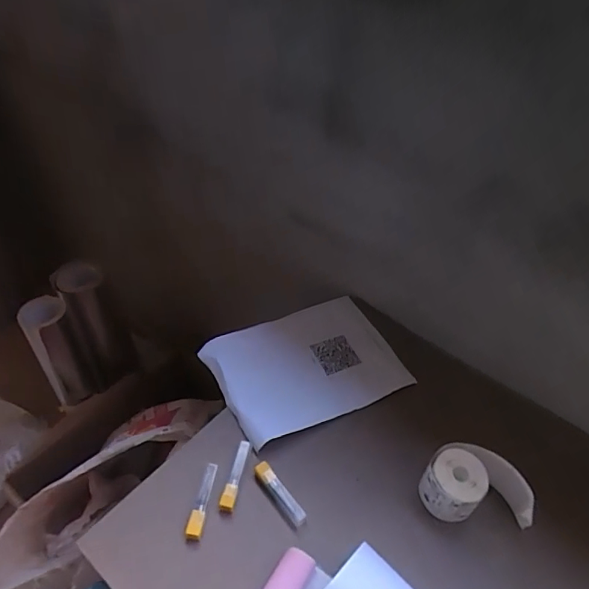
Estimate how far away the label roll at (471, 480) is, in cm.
58.6
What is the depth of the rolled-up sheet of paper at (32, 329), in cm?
115.0
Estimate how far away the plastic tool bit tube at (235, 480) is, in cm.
60.1
